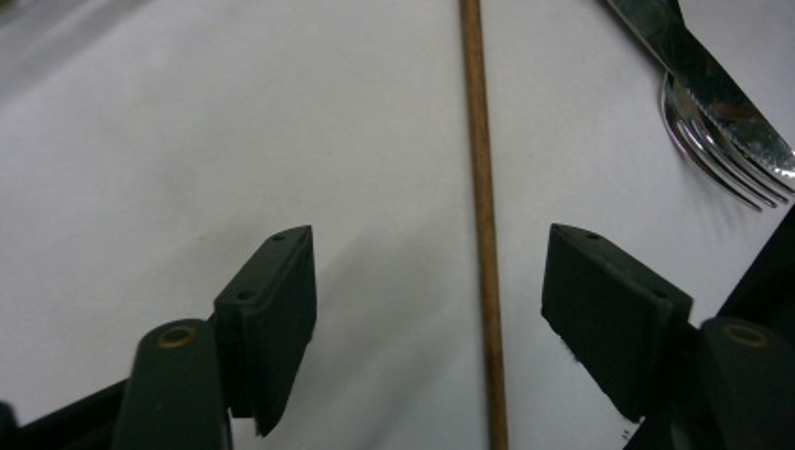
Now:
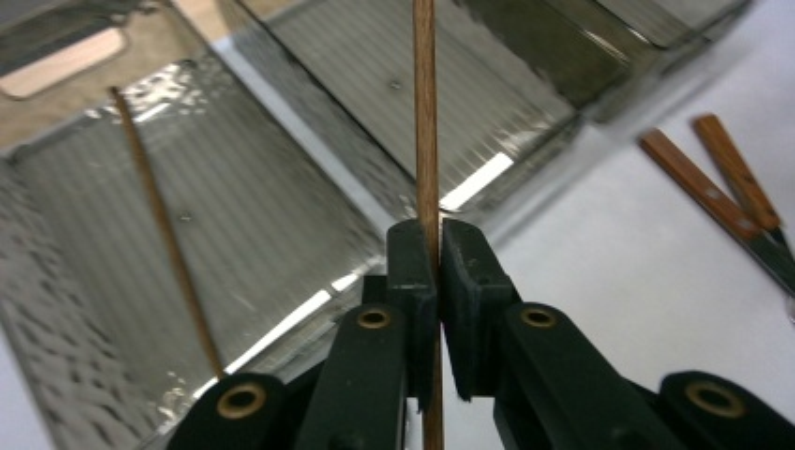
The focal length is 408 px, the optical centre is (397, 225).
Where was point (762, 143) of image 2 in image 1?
out of view
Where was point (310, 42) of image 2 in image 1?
out of view
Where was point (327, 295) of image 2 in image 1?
out of view
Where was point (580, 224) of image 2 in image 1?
out of view
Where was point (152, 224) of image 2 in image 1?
out of view
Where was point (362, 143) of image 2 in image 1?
out of view
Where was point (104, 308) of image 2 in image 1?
out of view
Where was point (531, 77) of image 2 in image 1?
out of view
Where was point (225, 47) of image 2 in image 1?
out of view
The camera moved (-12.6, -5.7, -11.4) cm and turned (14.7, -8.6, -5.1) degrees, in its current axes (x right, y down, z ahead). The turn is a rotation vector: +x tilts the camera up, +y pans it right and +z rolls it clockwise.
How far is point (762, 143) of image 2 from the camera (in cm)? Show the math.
Same point in image 1: out of view, so can't triangulate
Estimated depth ≈ 31.1 cm
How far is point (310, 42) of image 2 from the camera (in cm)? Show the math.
Same point in image 1: out of view, so can't triangulate
Estimated depth ≈ 34.6 cm
